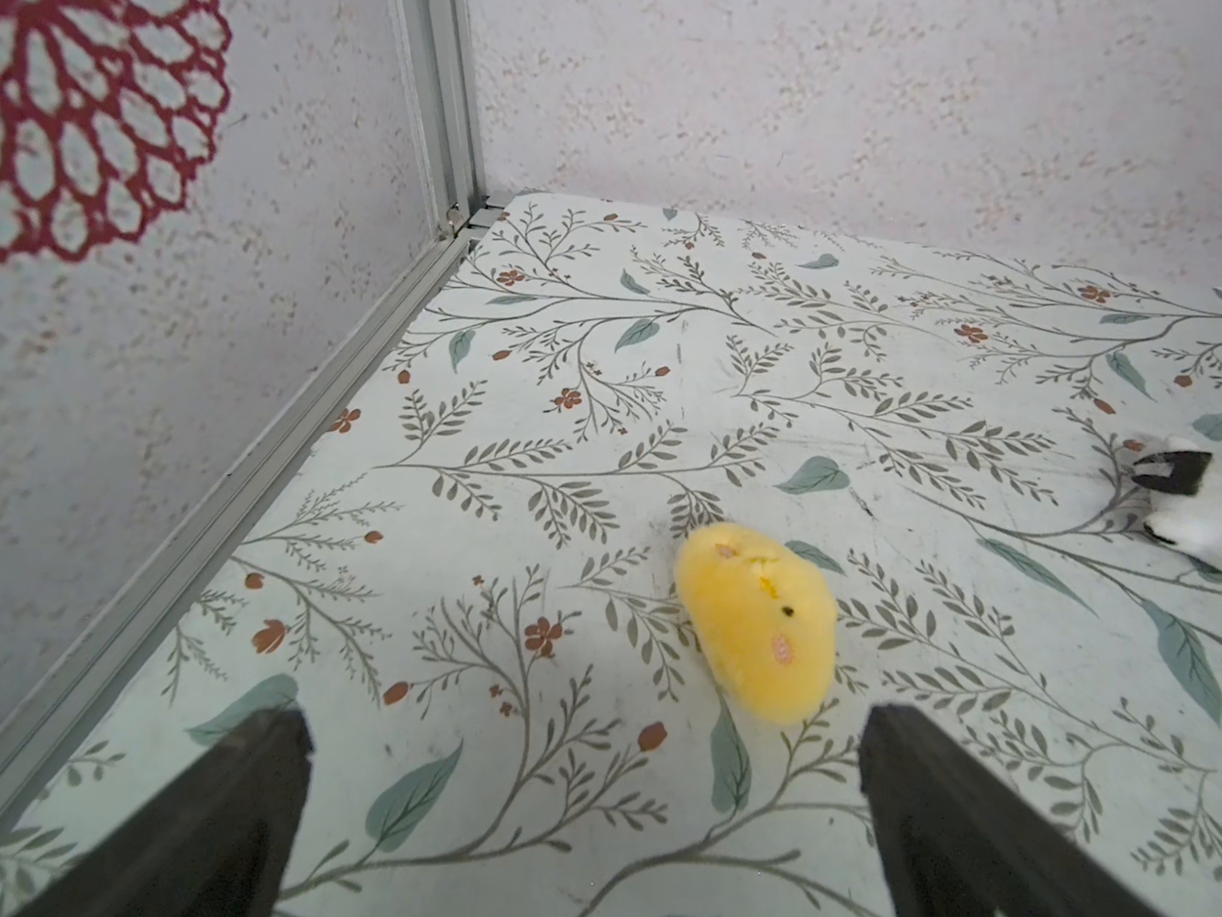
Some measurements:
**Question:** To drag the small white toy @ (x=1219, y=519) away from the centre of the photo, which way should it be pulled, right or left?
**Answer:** right

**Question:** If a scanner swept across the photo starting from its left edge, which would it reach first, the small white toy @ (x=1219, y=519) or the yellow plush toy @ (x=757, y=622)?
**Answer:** the yellow plush toy

